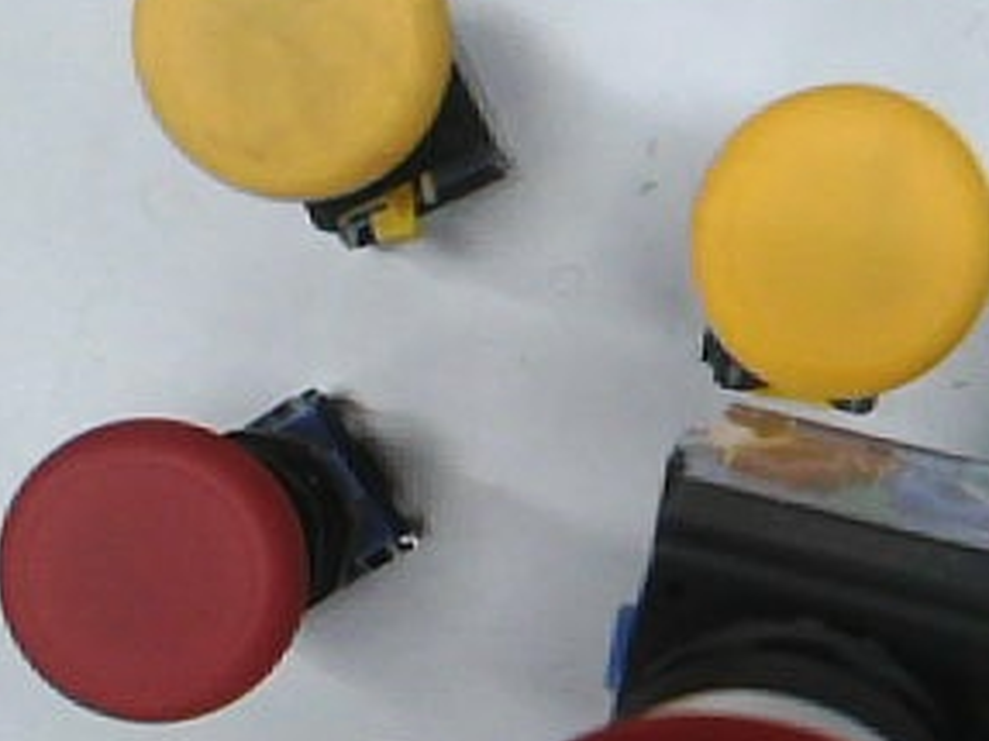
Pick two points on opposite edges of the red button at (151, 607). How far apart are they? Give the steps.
Actual span ~ 3.7 cm
Edges: (151, 422), (151, 718)
Span in pixels = 718 - 422 = 296 px
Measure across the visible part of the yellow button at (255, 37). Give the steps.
Actual span ~ 3.8 cm
Edges: (136, 37), (449, 37)
Span in pixels = 449 - 136 = 313 px
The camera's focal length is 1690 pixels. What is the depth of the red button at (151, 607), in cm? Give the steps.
Distance = focal length * actual span / span in pixels = 1690 * 3.7 / 296 = 21.1 cm
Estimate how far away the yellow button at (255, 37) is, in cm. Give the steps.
Distance = focal length * actual span / span in pixels = 1690 * 3.8 / 313 = 20.5 cm
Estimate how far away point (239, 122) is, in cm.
20.8
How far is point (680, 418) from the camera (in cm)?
28.6
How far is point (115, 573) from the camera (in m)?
0.213
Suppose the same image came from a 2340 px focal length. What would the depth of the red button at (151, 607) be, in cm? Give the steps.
Distance = focal length * actual span / span in pixels = 2340 * 3.7 / 296 = 29.2 cm
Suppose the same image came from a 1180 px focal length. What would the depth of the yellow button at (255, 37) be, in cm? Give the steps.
Distance = focal length * actual span / span in pixels = 1180 * 3.8 / 313 = 14.3 cm
